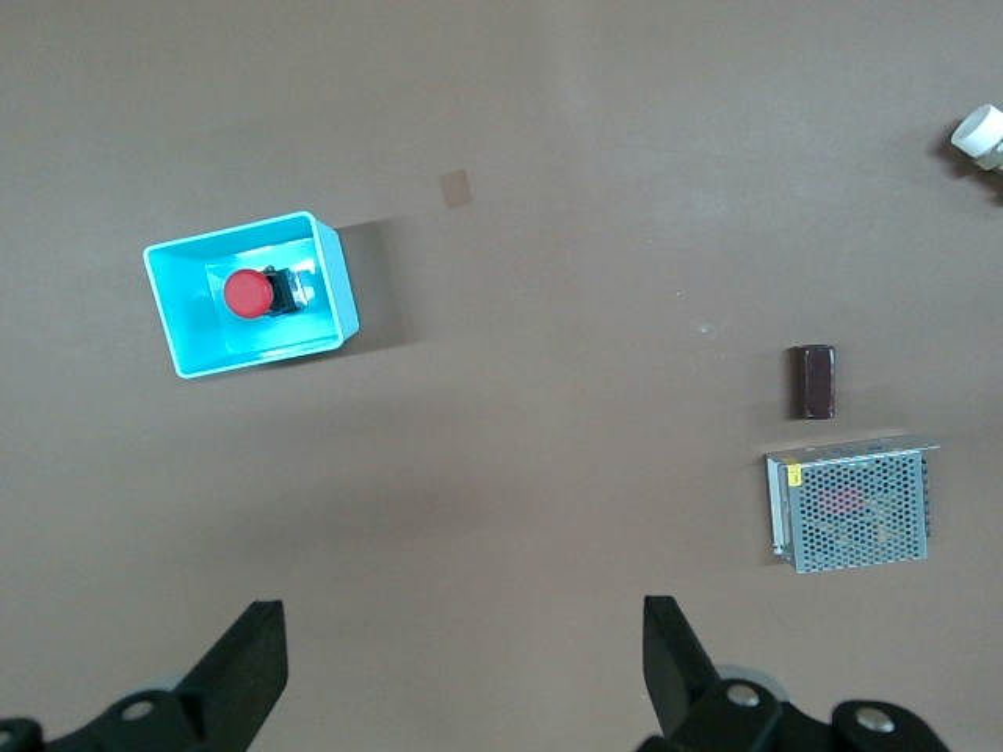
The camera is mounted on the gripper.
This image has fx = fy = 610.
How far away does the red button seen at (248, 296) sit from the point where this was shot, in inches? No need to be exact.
From the lens, the red button seen at (248, 296) is about 19 in away.
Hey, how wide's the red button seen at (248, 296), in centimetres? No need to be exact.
The width across the red button seen at (248, 296) works out to 4 cm.
